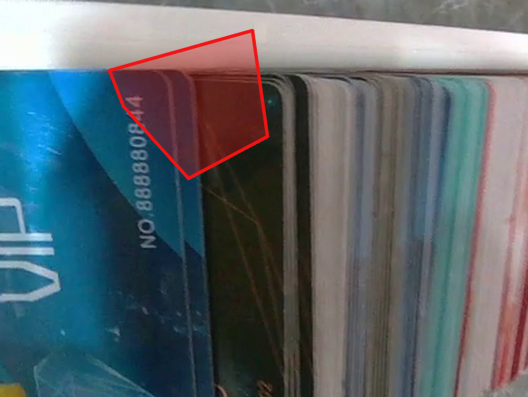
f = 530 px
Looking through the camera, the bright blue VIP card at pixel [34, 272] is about 9.8 centimetres away.
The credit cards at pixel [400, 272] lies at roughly 10.6 centimetres from the camera.
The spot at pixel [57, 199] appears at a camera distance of 9.3 centimetres.
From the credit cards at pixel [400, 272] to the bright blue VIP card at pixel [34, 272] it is 7.0 centimetres.
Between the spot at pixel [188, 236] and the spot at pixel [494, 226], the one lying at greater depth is the spot at pixel [494, 226].
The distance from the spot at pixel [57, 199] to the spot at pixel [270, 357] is 4.7 centimetres.
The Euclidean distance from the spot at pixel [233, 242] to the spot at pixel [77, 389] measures 4.5 centimetres.
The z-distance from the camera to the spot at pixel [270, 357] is 9.8 centimetres.
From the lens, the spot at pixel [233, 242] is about 9.3 centimetres away.
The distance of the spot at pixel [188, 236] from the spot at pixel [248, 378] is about 3.1 centimetres.
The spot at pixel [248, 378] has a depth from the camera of 10.2 centimetres.
